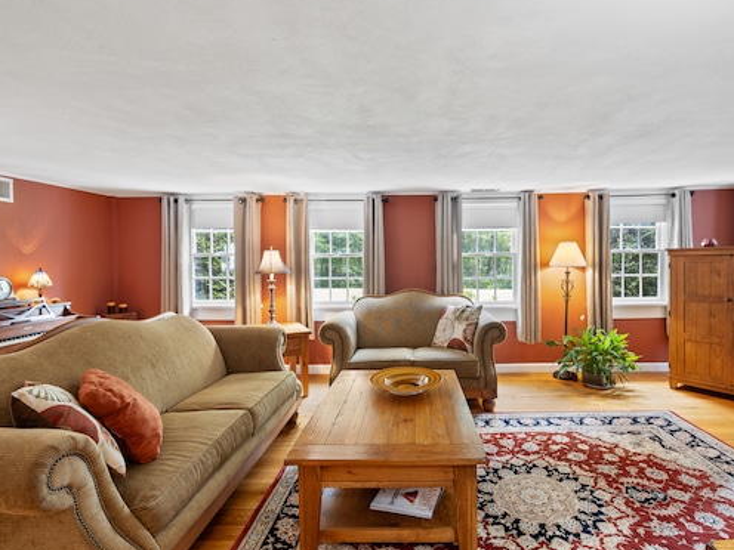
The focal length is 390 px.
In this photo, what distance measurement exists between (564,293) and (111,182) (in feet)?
17.4

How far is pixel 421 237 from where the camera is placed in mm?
4811

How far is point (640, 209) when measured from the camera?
4.53 meters

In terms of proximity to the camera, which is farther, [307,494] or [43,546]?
[307,494]

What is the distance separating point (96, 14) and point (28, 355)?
1550 mm

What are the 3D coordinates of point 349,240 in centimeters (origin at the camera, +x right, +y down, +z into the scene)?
(-19, -46, 506)

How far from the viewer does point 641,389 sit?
390 cm

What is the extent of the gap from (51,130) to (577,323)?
531cm

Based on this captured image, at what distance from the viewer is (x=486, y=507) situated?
2.10m

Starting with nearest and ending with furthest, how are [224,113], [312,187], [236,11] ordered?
[236,11] → [224,113] → [312,187]

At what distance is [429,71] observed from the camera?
1723mm

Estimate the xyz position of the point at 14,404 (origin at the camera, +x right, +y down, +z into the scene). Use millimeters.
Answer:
(-1334, 493, 1627)

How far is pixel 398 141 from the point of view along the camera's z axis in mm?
2741

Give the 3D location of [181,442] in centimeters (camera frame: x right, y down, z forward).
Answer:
(-87, 80, 196)

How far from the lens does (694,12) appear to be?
1.24m

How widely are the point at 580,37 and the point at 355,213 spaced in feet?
12.0

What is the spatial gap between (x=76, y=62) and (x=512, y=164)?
2.99m

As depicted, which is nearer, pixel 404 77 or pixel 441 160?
pixel 404 77

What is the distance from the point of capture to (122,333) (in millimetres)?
2550

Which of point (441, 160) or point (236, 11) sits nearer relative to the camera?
point (236, 11)

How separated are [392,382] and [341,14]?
209 cm

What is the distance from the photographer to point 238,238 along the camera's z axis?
16.3 feet

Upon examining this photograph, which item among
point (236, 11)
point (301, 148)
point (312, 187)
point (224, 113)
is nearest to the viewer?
point (236, 11)
